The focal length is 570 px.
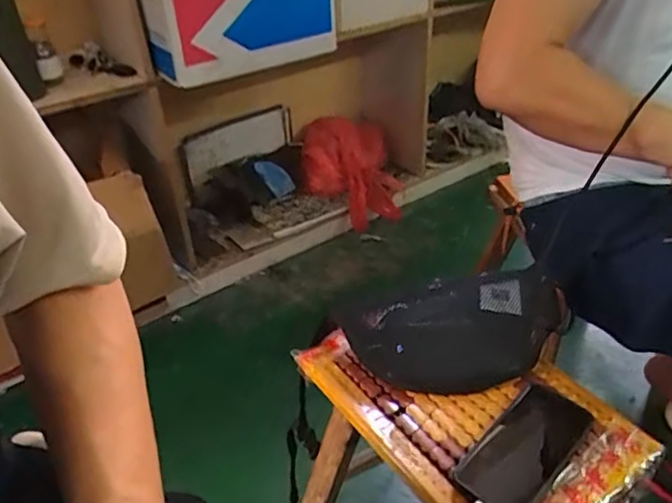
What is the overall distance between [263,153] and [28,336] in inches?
56.44

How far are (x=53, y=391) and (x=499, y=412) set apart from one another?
473mm

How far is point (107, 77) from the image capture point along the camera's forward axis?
116.4 cm

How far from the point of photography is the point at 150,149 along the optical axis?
4.433 ft

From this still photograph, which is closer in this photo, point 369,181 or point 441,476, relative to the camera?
point 441,476

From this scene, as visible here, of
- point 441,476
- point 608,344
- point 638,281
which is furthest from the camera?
point 608,344

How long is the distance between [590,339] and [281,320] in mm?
759

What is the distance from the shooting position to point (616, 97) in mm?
681

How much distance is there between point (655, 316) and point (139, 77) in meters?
1.045

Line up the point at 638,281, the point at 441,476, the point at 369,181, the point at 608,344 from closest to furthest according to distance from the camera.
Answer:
1. the point at 441,476
2. the point at 638,281
3. the point at 608,344
4. the point at 369,181

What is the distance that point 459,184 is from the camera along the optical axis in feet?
6.130

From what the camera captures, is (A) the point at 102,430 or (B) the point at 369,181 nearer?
(A) the point at 102,430

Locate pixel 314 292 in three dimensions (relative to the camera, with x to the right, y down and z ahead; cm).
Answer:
(-5.8, 11.3, 157.0)

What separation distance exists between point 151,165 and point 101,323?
1.075 m

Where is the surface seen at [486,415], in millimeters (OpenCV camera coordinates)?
(169, 184, 647)

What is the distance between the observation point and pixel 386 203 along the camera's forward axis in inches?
67.63

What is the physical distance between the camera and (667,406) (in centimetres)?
112.8

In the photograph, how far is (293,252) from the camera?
5.316 ft

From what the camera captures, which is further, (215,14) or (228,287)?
(228,287)

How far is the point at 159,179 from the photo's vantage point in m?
1.389

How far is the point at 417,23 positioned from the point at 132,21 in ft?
2.461

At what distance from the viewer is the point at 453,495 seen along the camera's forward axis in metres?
0.582

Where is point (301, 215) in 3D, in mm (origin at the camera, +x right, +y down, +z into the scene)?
(-100, -105, 1669)
